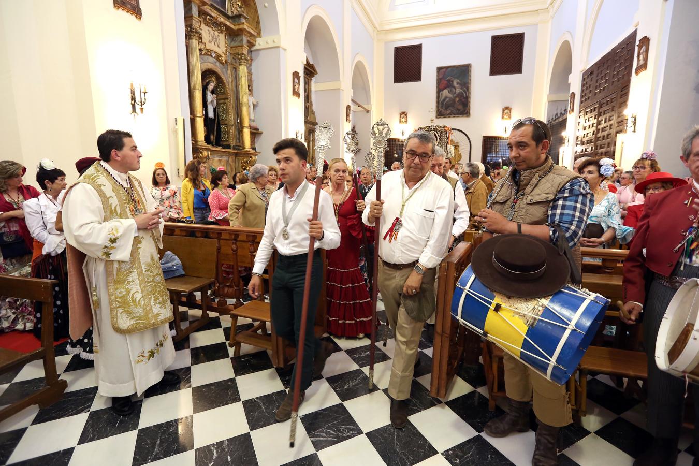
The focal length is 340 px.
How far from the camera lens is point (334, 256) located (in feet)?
11.1

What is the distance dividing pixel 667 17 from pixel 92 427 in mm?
8577

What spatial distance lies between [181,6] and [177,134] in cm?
226

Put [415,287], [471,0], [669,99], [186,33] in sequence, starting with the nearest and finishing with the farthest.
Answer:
[415,287]
[669,99]
[186,33]
[471,0]

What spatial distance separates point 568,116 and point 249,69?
9804mm

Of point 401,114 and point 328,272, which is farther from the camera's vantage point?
point 401,114

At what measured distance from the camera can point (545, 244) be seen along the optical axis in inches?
63.3

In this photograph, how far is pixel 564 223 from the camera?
1.68 meters

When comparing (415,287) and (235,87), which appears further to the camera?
(235,87)

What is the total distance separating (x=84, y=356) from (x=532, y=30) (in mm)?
17665

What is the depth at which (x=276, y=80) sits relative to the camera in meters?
9.03

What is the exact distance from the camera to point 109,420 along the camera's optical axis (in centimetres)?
226

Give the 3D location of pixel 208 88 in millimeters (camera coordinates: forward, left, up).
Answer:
(8234, 3375, 3461)

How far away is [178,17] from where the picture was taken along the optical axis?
5.98 m

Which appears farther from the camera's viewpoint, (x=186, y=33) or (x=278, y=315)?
(x=186, y=33)

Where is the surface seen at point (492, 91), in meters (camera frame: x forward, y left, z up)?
(15.02, -6.25, 6.16)

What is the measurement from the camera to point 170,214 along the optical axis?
17.7 ft

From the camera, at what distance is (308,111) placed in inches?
464

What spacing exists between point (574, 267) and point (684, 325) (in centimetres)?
43

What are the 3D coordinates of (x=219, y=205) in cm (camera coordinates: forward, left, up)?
(486, 183, 39)

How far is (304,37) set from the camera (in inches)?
390

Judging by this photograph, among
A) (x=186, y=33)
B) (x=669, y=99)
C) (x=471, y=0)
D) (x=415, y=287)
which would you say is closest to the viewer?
(x=415, y=287)

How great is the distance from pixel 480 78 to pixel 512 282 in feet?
52.4
